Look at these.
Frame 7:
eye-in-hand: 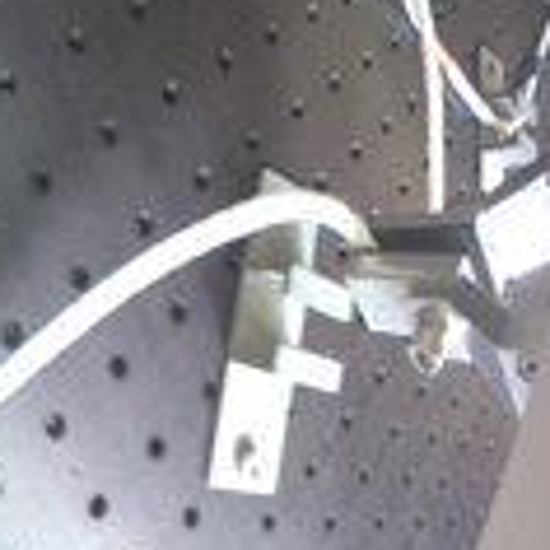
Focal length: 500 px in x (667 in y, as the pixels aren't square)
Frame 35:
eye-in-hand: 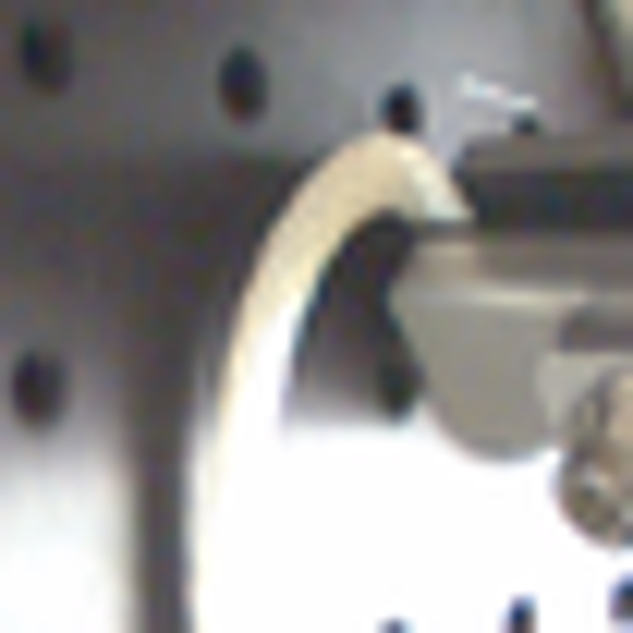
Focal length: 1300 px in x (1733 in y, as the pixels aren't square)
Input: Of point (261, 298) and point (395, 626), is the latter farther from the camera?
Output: yes
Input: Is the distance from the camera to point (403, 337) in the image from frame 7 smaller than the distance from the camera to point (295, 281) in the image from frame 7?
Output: no
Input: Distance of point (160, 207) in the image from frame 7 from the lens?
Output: Estimated at 15.7cm.
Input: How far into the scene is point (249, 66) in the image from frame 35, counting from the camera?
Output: Estimated at 14.7cm.
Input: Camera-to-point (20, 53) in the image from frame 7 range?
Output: Looks like 12.9cm.
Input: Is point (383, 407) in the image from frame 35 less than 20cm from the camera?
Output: yes
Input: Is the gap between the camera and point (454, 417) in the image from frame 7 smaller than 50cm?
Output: yes
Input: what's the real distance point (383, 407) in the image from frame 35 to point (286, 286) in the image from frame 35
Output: 2.7cm or so.
